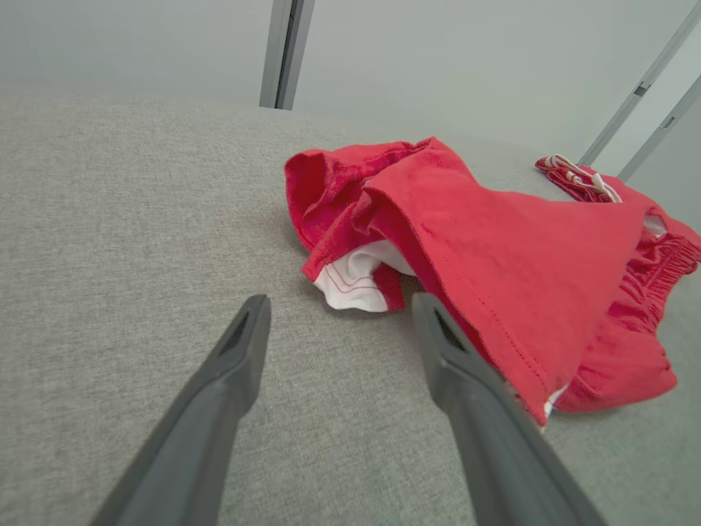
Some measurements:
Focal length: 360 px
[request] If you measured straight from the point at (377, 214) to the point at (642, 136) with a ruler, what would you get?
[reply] 1.214 m
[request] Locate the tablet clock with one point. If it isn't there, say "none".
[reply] none
